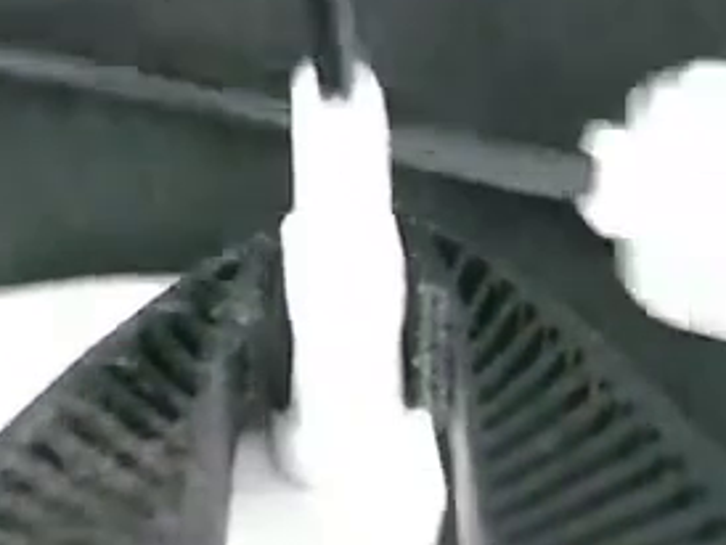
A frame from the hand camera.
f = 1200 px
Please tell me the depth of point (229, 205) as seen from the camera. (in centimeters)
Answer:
14.6 cm or so.
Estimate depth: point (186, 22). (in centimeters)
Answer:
It's roughly 14.0 cm from the lens.
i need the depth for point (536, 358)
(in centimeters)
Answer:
Roughly 11.2 cm from the viewpoint.
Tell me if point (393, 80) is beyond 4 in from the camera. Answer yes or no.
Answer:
yes
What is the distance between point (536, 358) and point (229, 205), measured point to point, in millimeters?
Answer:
Straight line: 49 mm.
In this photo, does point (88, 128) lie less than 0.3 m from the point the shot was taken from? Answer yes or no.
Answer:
yes
